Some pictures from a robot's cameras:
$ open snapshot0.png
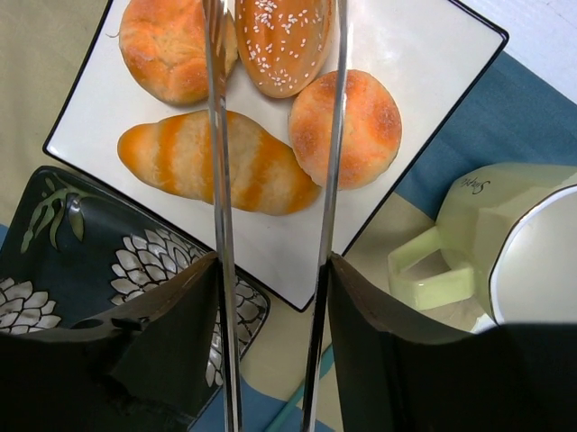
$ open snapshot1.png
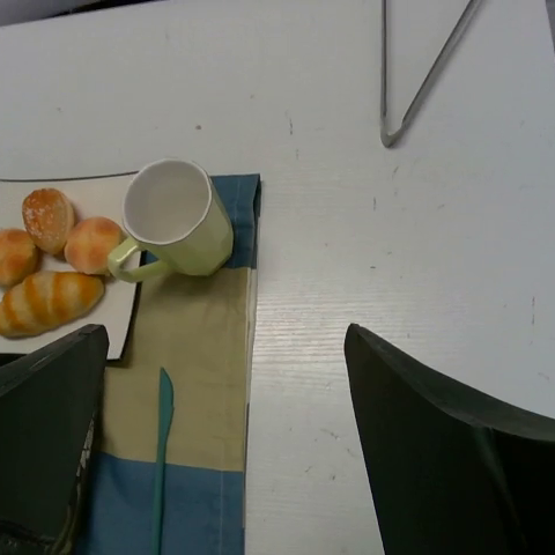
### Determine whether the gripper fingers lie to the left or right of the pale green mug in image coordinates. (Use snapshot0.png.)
Left.

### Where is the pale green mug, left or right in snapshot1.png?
Left.

